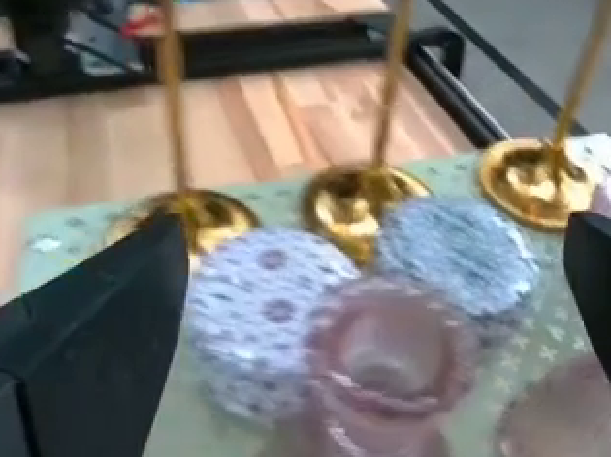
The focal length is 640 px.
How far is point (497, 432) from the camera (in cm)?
21.9
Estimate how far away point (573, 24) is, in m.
2.775
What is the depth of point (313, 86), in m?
0.649
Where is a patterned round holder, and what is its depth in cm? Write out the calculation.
Position in the image: (264, 279)
Endpoints: (219, 402), (296, 231)
Size in pixels = sqrt((296 - 219)**2 + (402 - 231)**2) = 188 px
Real size ~ 6.3 cm
Distance from the camera = focal length * real size / size in pixels = 640 * 6.3 / 188 = 21.4 cm
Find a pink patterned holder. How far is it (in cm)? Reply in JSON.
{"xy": [394, 343], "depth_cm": 15.0}
